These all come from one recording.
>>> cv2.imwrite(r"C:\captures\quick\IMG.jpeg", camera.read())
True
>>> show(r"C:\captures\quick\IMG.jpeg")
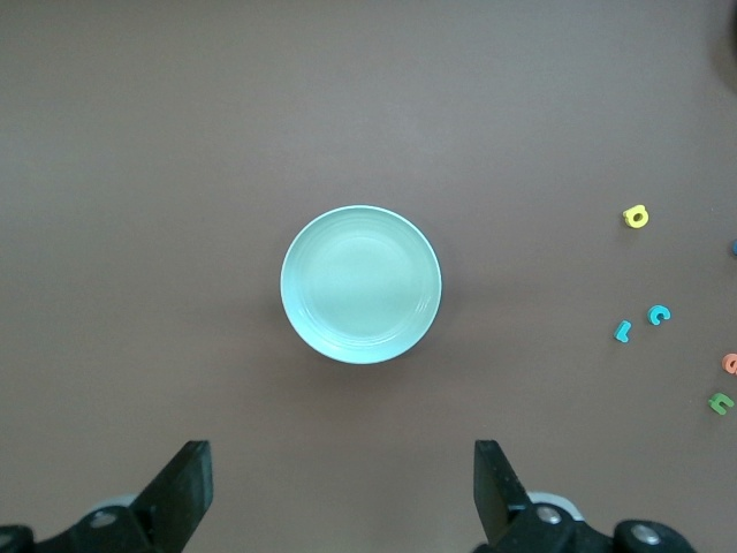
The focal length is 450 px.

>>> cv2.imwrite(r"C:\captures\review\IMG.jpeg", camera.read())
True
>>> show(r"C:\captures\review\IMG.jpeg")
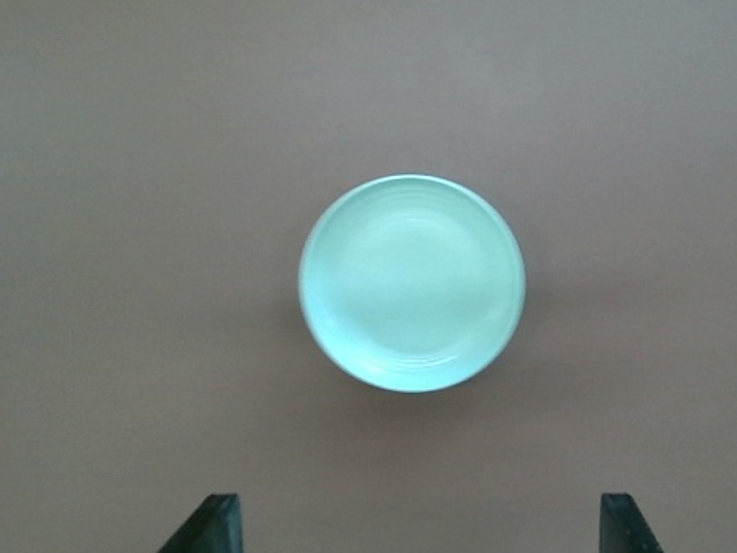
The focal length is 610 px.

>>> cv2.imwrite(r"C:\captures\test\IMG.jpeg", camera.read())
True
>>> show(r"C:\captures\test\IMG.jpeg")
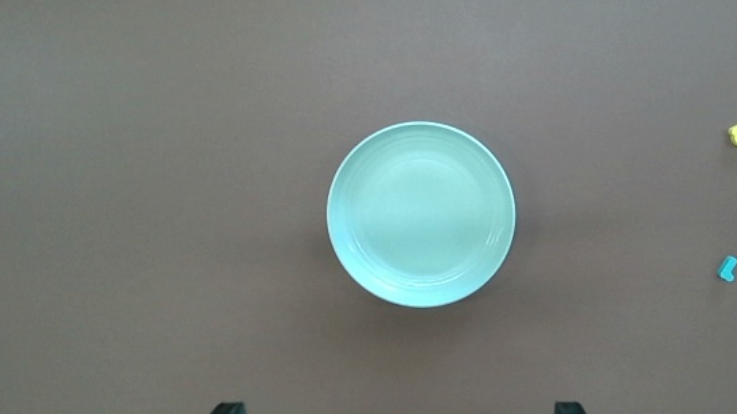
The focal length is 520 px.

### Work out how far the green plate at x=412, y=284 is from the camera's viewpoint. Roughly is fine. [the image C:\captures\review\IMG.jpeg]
Around 57 cm.

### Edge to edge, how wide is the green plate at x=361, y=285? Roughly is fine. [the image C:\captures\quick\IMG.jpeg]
Approximately 20 cm.

